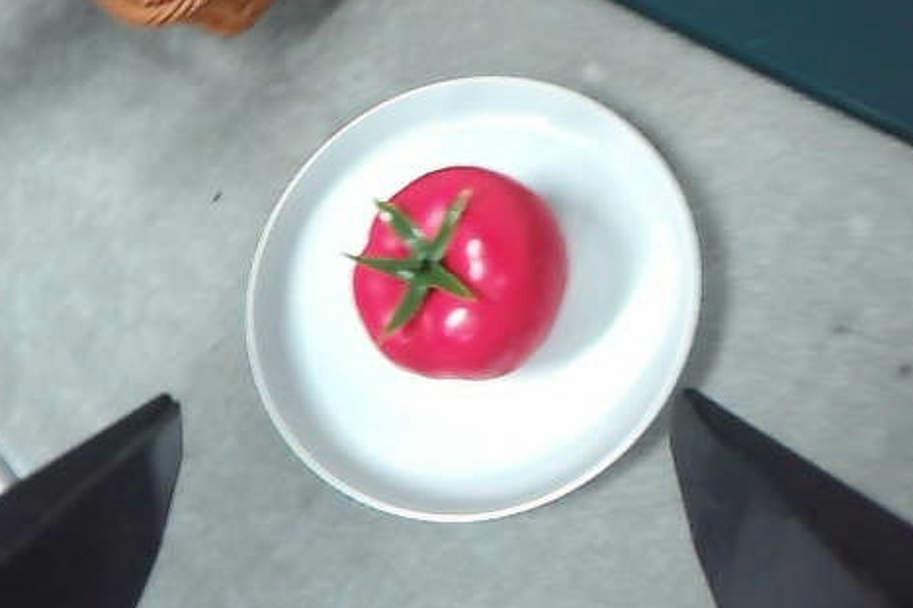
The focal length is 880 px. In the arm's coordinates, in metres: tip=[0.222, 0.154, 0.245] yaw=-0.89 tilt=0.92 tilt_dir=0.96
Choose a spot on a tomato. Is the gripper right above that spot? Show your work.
Tomato: pixel (460, 268)
Going straight down, the gripper lands at: (639, 587)
Gap right in the picture ~ -0.042 m
Gap up in the picture ~ 0.097 m
Picture right, in the arm's axes = (cos(yaw), sin(yaw)) = (cos(-0.89), sin(-0.89)) = (0.629, -0.777)
Picture up, in the arm's axes = (-sin(yaw), cos(yaw)) = (0.777, 0.629)
Move = gap right * picture right + gap up * picture up = -0.042 * (0.629, -0.777) + 0.097 * (0.777, 0.629) = (0.049, 0.094) m
New position = tip + move = (0.222, 0.154) + (0.049, 0.094) = (0.271, 0.248) m
Distance to move = sqrt(0.049**2 + 0.094**2) = 0.106 m
Lined up (within 0.02 m)? 0.106 >= 0.02, so no
